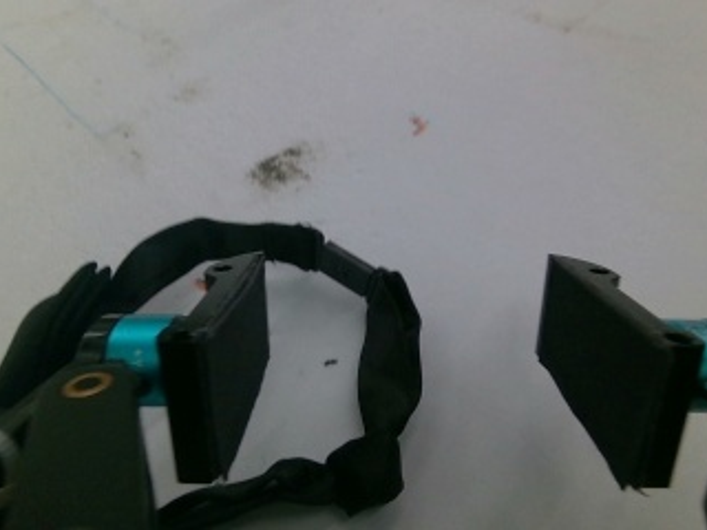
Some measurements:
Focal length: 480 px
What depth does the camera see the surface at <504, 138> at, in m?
roughly 0.18 metres
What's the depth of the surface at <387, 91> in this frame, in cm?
roughly 21 centimetres
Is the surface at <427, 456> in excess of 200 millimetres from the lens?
no
